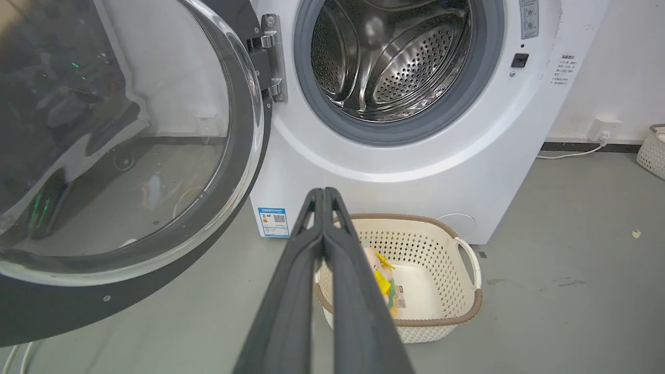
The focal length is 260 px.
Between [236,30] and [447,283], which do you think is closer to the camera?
[236,30]

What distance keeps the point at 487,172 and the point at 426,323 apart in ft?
1.068

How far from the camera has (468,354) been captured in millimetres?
496

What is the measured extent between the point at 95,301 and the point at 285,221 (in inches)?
16.03

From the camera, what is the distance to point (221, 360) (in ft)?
1.630

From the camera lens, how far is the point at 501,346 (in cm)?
50.2

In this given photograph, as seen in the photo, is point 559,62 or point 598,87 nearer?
point 559,62

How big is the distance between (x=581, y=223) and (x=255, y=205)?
97.8 centimetres

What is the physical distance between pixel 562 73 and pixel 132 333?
97.8 cm

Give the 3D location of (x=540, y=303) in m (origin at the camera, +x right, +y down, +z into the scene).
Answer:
(0.491, 0.287, 0.570)

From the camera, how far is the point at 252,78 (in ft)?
0.883

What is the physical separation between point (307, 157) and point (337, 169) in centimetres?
7.3

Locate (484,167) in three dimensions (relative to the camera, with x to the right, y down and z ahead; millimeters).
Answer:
(317, -27, 516)

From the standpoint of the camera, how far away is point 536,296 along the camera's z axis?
582mm

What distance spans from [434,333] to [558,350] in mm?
293

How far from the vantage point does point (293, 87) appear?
0.464 meters

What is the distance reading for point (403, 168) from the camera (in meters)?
0.549

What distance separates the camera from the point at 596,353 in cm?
47.8

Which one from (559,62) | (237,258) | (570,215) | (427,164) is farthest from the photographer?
(570,215)

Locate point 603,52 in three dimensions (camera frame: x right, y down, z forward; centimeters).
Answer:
(97.3, -45.7, 83.2)

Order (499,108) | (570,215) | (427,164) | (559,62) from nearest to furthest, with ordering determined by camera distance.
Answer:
(559,62)
(499,108)
(427,164)
(570,215)

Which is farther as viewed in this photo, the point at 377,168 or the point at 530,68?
the point at 377,168

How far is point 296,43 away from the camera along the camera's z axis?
0.420m
